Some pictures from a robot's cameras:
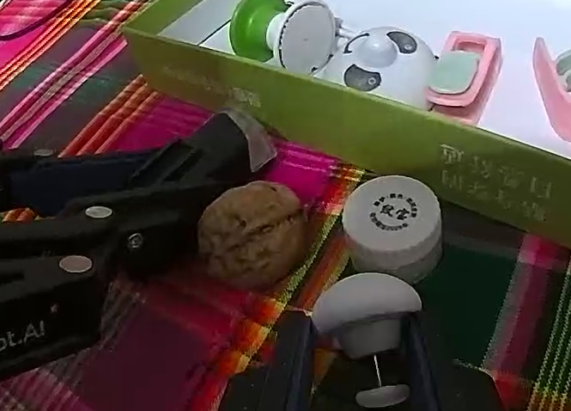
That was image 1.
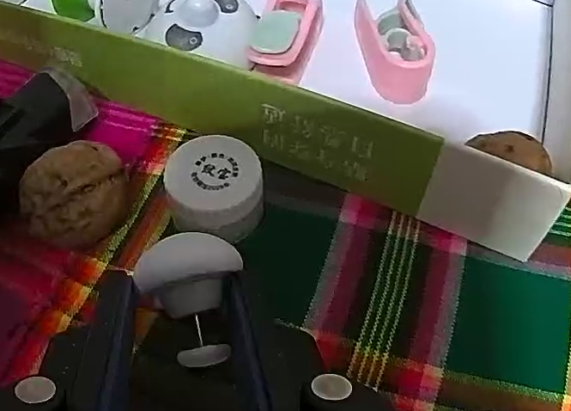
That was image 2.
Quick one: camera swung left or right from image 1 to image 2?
right

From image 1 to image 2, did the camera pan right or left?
right

